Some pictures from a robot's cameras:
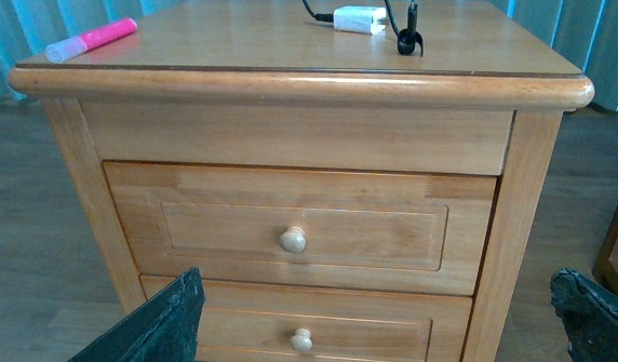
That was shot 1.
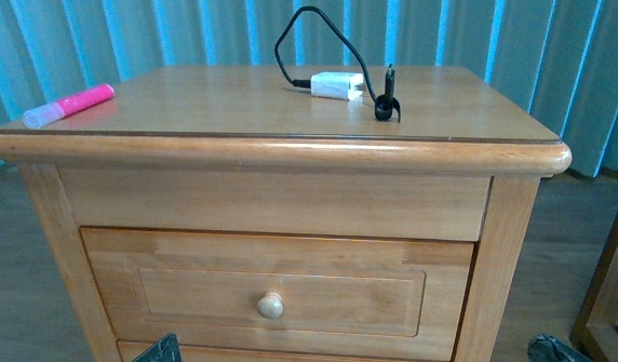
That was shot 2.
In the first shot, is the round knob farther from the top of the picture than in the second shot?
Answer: no
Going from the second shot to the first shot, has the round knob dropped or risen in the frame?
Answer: risen
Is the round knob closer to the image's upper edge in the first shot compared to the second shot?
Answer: yes
